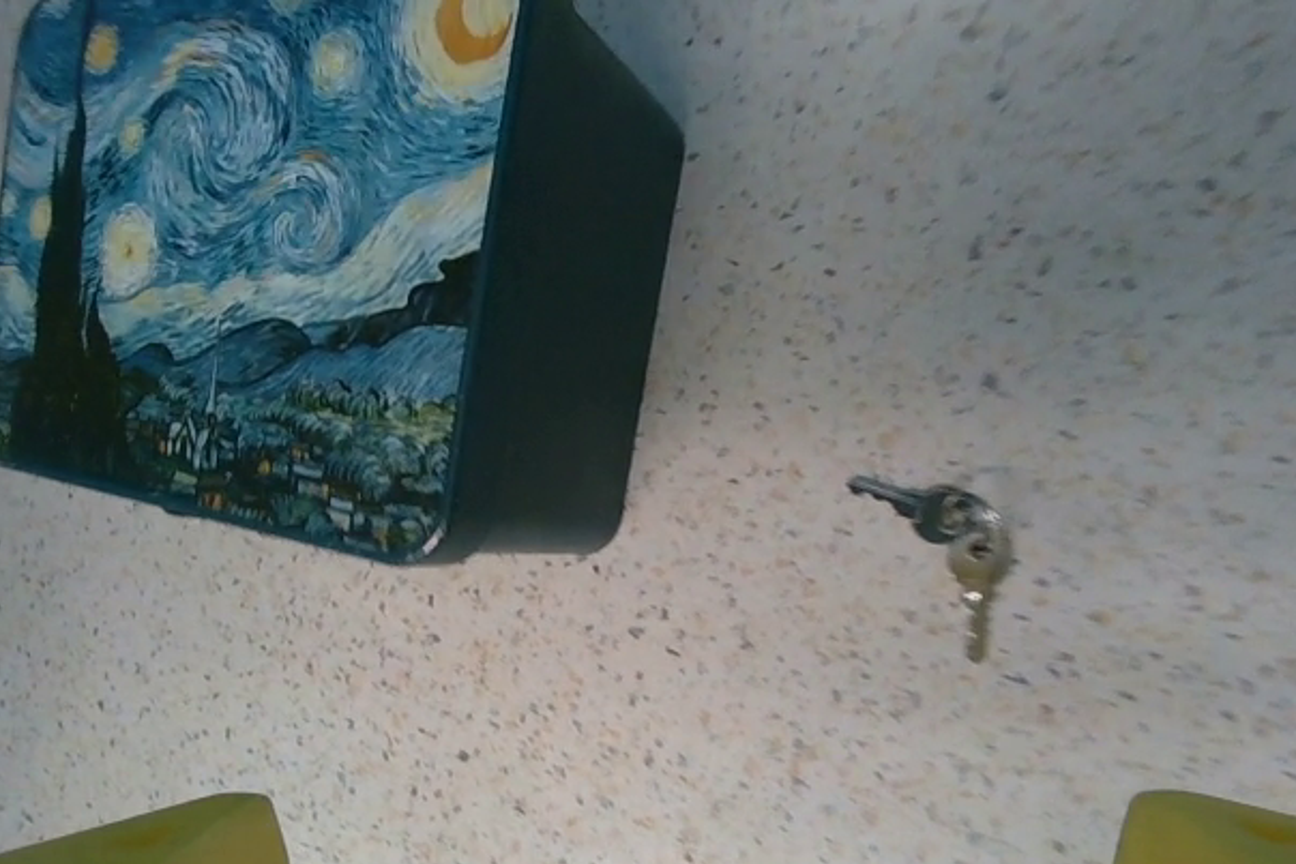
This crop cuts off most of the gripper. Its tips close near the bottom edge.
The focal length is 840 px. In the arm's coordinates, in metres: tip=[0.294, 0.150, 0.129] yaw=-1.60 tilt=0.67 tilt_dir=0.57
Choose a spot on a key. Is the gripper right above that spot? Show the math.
Key: pixel (951, 526)
Going straight down, the gripper lands at: (897, 701)
Offset right in the picture ≈ 0.014 m
Offset up in the picture ≈ 0.041 m
Picture right, in the arm's axes = (cos(yaw), sin(yaw)) = (cos(-1.60), sin(-1.60)) = (-0.029, -1.000)
Picture up, in the arm's axes = (-sin(yaw), cos(yaw)) = (1.000, -0.029)
Move = offset right · picture right + offset up · picture up = 0.014 · (-0.029, -1.000) + 0.041 · (1.000, -0.029) = (0.041, -0.015) m
Goal = tip + move = (0.294, 0.150) + (0.041, -0.015) = (0.335, 0.135) m
Length of the move = √(0.041² + (-0.015)²) = 0.044 m
Lined up (within 0.02 m)? 0.044 ≥ 0.02, so no
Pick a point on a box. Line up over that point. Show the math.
Box: pixel (318, 258)
Going straight down, the gripper lands at: (897, 701)
Offset right in the picture ≈ -0.106 m
Offset up in the picture ≈ 0.099 m
Picture right, in the arm's axes = (cos(yaw), sin(yaw)) = (cos(-1.60), sin(-1.60)) = (-0.029, -1.000)
Picture up, in the arm's axes = (-sin(yaw), cos(yaw)) = (1.000, -0.029)
Move = offset right · picture right + offset up · picture up = -0.106 · (-0.029, -1.000) + 0.099 · (1.000, -0.029) = (0.102, 0.103) m
Goal = tip + move = (0.294, 0.150) + (0.102, 0.103) = (0.396, 0.253) m
Length of the move = √(0.102² + 0.103²) = 0.145 m
Lined up before moving (within 0.02 m)? 0.145 ≥ 0.02, so no
